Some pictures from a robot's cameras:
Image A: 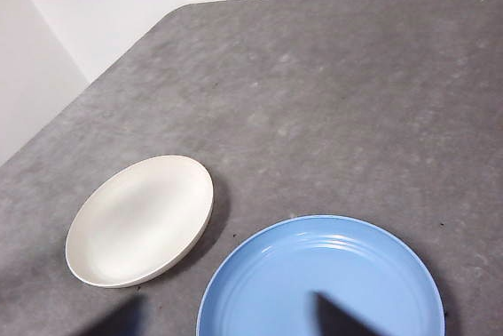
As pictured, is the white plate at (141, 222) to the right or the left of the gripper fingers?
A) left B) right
A) left
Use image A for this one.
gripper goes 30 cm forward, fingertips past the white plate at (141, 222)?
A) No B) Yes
A) No
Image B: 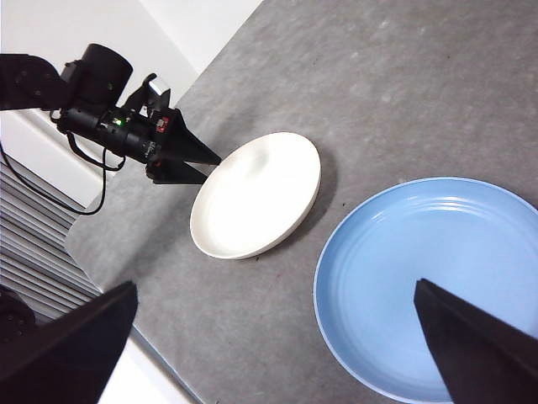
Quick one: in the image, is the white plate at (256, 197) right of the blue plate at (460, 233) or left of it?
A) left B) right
A) left
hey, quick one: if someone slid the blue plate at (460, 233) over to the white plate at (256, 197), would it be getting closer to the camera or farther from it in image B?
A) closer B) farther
B) farther
